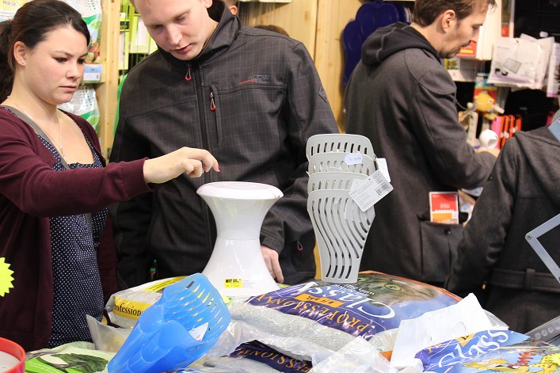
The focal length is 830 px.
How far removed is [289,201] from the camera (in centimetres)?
212

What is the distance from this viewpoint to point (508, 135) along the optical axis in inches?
168

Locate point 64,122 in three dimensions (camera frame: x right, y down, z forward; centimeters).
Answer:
(-54, -16, 207)

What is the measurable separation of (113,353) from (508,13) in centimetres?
338

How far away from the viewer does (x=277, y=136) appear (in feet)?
7.28

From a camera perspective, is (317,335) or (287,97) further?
(287,97)

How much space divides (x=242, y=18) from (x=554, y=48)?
1758 millimetres

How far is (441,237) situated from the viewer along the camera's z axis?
300 cm

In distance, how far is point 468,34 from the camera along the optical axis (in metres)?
3.06

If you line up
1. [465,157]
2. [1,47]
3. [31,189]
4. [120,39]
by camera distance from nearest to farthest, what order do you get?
1. [31,189]
2. [1,47]
3. [465,157]
4. [120,39]

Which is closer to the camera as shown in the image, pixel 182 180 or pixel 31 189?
pixel 31 189

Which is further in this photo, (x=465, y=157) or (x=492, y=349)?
(x=465, y=157)

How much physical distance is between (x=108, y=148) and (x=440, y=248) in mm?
1507

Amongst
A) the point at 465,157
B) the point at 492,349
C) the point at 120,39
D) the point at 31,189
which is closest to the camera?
the point at 492,349

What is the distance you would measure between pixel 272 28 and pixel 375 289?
7.21ft

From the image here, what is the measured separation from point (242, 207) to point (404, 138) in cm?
141

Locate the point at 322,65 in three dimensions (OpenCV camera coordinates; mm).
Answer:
(241, -683, 4682)

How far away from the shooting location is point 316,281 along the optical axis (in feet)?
5.66

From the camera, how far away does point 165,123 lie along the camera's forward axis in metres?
2.26

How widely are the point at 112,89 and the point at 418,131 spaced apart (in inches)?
53.4

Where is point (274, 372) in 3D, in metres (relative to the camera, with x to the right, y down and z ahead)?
(-0.01, 0.30, 1.34)

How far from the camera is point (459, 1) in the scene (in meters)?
2.96

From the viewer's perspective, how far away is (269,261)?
196cm
